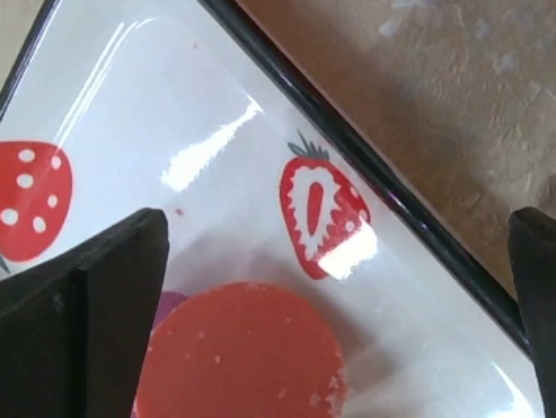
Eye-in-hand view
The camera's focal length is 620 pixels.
Q1. ok so the spot at x=25, y=286 and the spot at x=291, y=179, which one is further away from the camera in this shot
A1. Comparing the spot at x=25, y=286 with the spot at x=291, y=179, the object at greater depth is the spot at x=291, y=179.

Q2. depth check: the spot at x=201, y=176 beyond the spot at x=318, y=151?
A2. yes

Q3. From the camera's point of view, is the spot at x=548, y=388 or the spot at x=248, y=179 farther away?
A3. Depth comparison of the spot at x=248, y=179 and the spot at x=548, y=388: the farther is the spot at x=248, y=179.

Q4. Find the depth of the spot at x=8, y=43.
A4. The z-distance from the camera to the spot at x=8, y=43 is 237 millimetres.

Q5. Not the pixel distance, the real one: how far is the spot at x=318, y=151 from the spot at x=291, y=179?
A5. The estimated distance from the spot at x=291, y=179 to the spot at x=318, y=151 is 14 millimetres.

